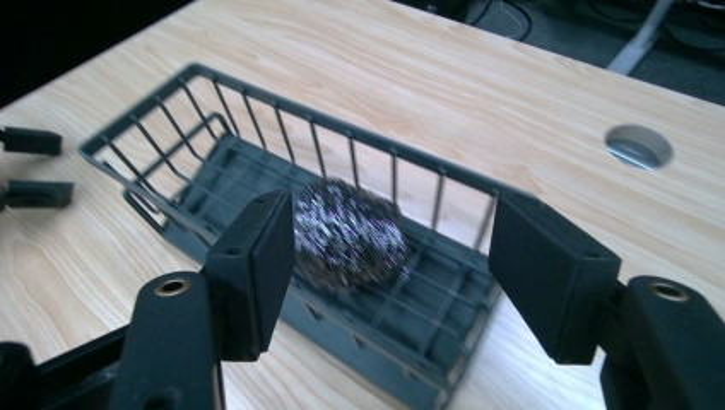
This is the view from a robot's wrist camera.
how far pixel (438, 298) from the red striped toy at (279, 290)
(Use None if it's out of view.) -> None
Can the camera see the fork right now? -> no
